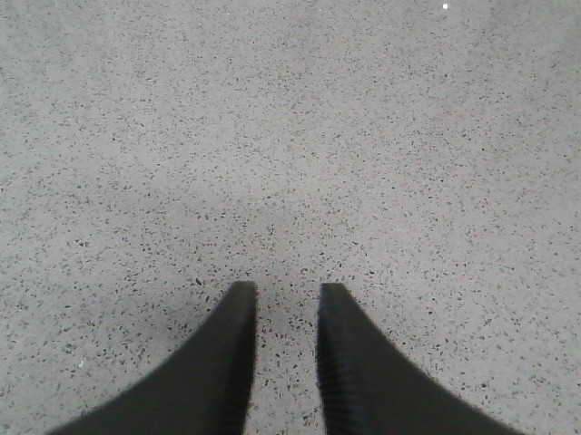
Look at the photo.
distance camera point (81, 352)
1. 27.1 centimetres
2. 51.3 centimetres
1
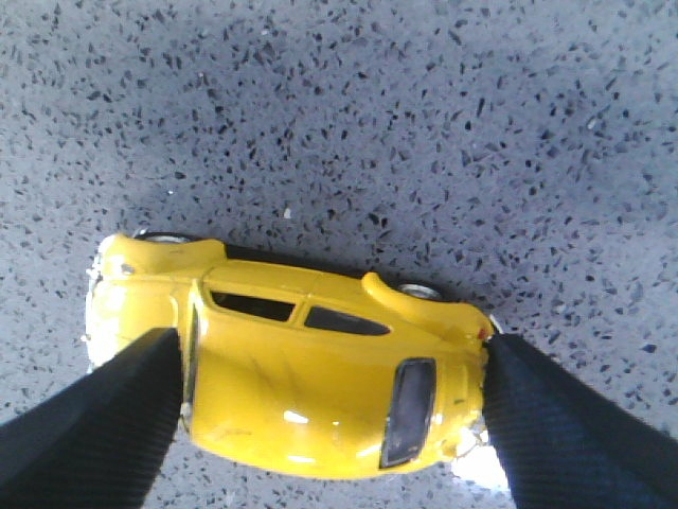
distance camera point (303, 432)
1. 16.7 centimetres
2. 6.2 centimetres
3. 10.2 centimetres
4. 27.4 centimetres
3
